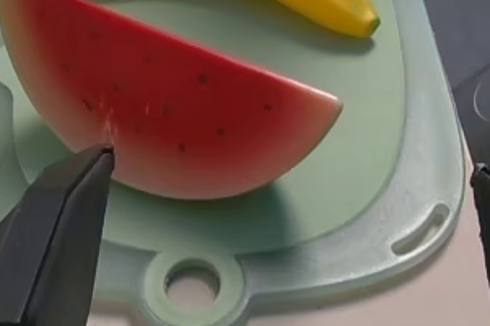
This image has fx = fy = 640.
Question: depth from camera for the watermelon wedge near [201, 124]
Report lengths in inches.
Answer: 8.0

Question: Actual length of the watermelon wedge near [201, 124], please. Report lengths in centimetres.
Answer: 10.6

